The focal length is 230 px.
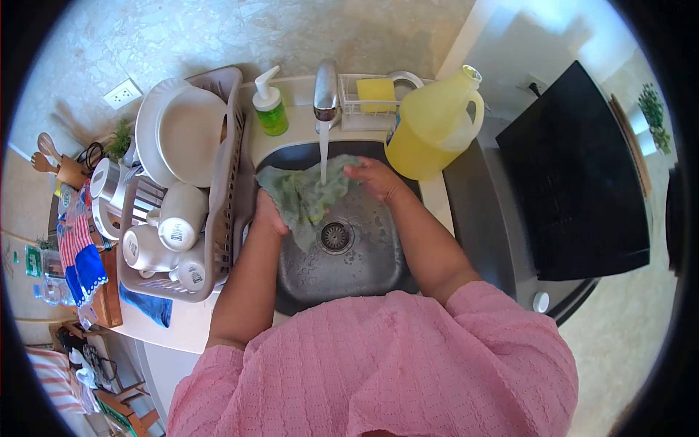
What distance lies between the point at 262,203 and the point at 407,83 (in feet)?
1.39

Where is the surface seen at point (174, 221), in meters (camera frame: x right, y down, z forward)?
(-0.242, 0.004, 0.255)

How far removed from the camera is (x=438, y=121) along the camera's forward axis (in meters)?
0.30

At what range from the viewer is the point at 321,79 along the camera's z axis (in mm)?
226

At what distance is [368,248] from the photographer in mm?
668

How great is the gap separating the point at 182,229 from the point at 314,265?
0.42 metres

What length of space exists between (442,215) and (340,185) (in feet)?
0.79

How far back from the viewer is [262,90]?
13.87 inches

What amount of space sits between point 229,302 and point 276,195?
0.20 metres

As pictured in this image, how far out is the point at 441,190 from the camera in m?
0.49

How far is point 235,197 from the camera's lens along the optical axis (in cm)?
41.1

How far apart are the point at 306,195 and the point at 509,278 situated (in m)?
0.41

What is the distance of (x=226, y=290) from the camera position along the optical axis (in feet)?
1.01

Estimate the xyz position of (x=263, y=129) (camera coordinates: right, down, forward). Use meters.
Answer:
(-0.195, -0.217, 0.491)

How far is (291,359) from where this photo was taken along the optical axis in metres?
0.20

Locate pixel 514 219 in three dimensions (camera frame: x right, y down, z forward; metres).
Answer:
(0.308, 0.001, 0.316)

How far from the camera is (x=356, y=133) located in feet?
1.63

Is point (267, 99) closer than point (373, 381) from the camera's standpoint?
No

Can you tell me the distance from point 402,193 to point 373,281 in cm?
32.4
